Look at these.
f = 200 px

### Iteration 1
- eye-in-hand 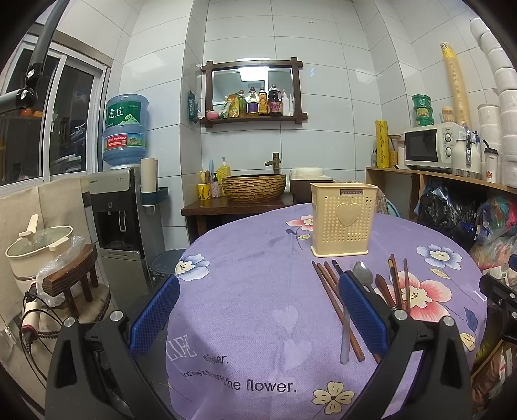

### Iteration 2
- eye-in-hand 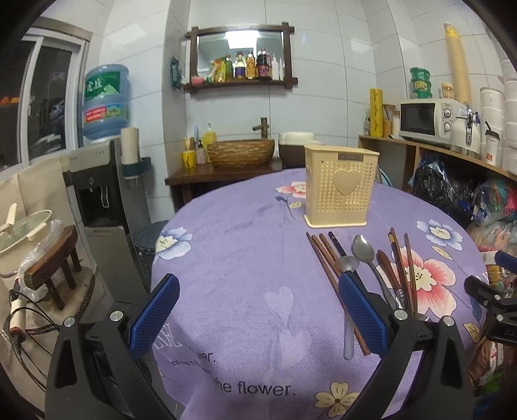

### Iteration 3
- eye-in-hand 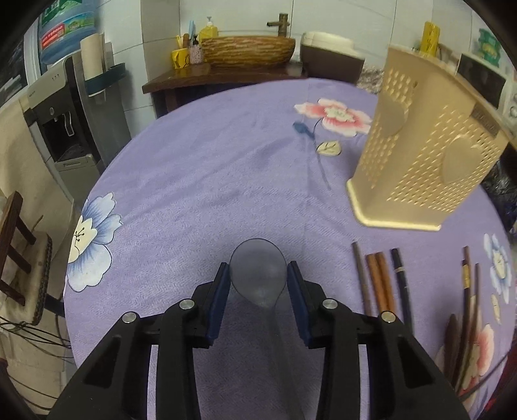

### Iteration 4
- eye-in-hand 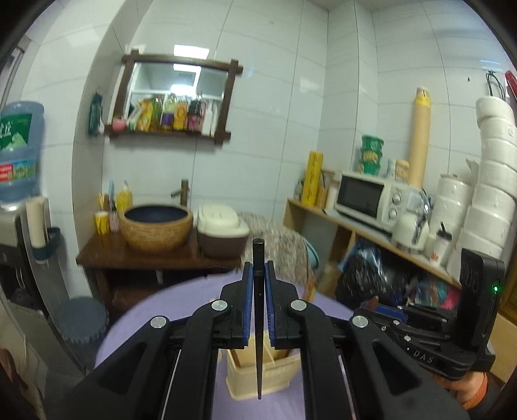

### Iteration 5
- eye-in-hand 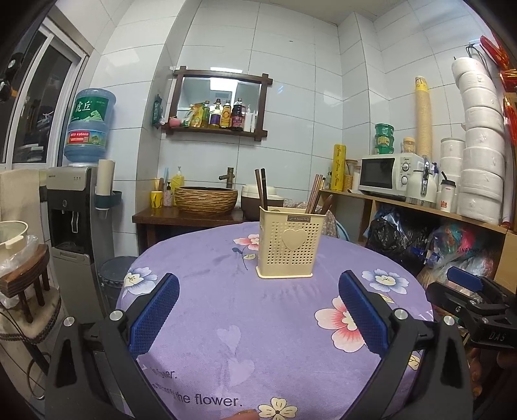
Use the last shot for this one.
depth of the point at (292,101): 55.2 inches
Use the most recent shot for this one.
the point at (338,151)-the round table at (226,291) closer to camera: The round table at (226,291)
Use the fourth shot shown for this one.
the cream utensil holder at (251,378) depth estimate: 9.6 inches
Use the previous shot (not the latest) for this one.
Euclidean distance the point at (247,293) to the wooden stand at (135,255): 33.1 inches
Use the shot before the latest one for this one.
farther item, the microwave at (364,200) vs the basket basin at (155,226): The microwave
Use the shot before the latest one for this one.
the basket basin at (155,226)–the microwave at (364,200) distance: 39.8 inches
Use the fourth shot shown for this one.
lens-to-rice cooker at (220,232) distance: 31.0 inches
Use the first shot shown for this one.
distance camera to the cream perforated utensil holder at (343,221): 15.1 inches
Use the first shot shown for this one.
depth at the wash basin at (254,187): 40.0 inches
